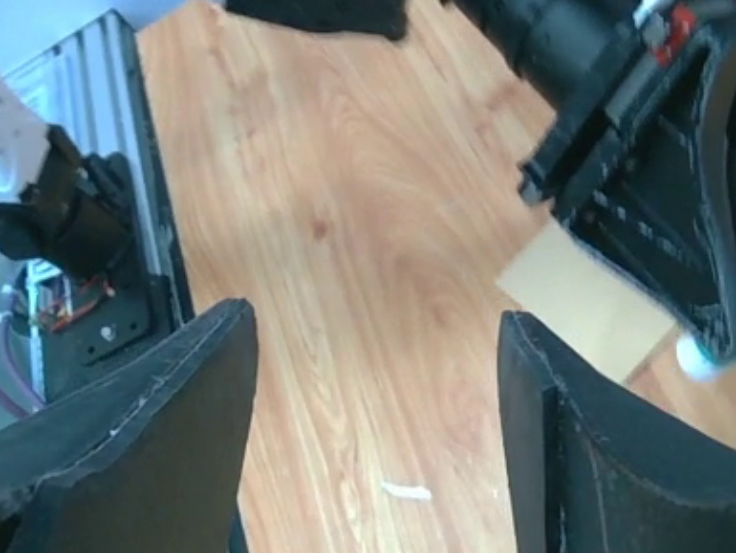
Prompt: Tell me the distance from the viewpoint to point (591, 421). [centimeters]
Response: 8.9 cm

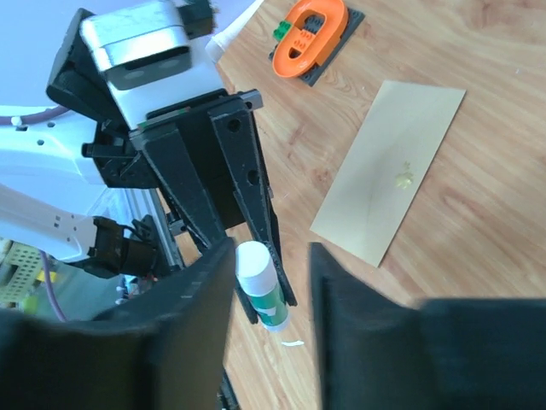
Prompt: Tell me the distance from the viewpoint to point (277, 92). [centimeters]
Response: 60.4 cm

